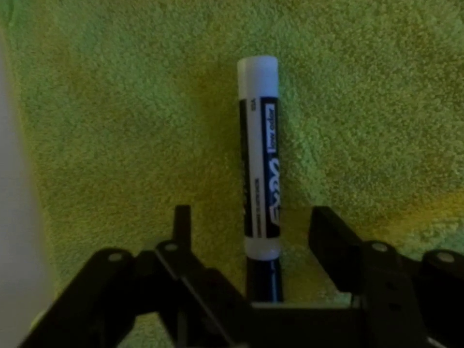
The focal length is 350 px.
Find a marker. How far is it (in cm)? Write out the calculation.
Pixel: (261, 164)
Edges: (243, 180), (279, 179)
Span in the image = √((279 − 243)² + (180 − 179)²) = 36 px
Physical span ≈ 1.7 cm
Depth = focal length × physical span ÷ span in the image = 350 × 1.7 ÷ 36 = 16.5 cm
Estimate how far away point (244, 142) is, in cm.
17.1
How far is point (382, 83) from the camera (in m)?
0.167
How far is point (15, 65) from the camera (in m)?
0.216
